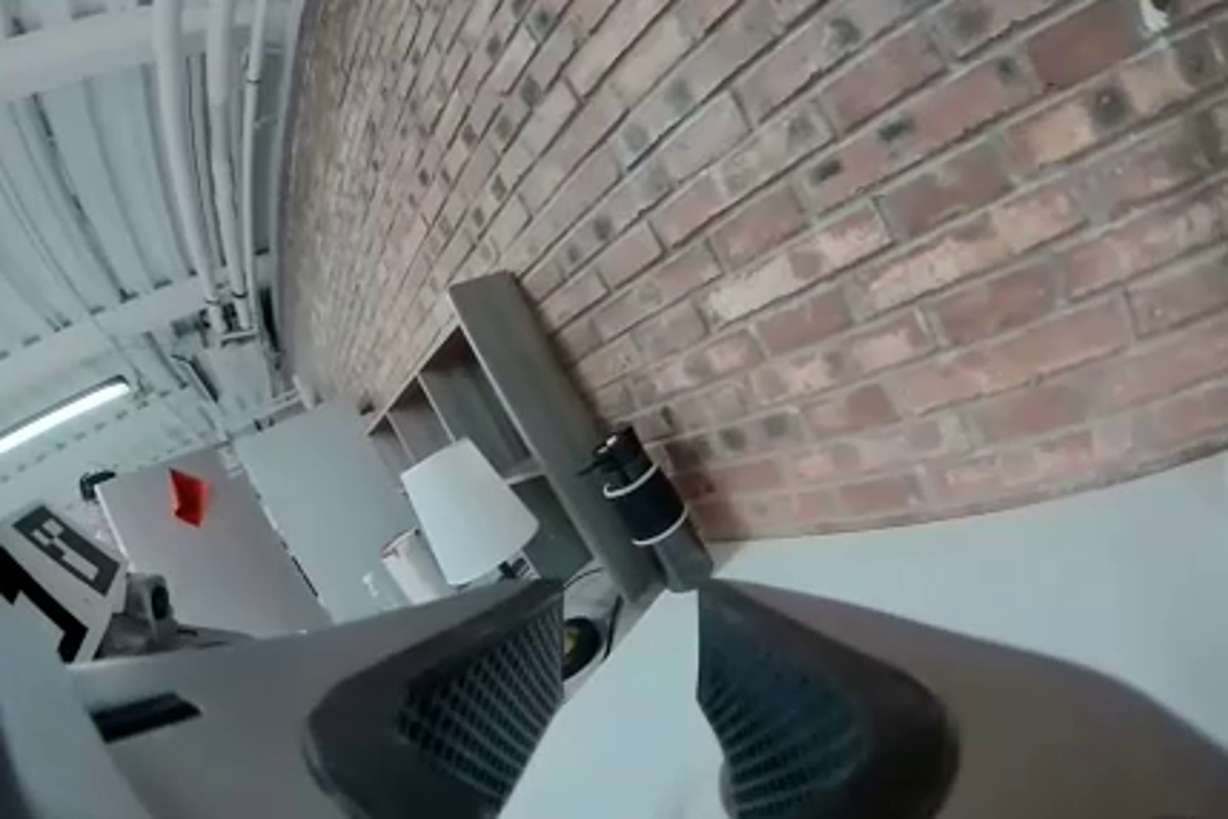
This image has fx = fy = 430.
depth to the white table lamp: 56 cm
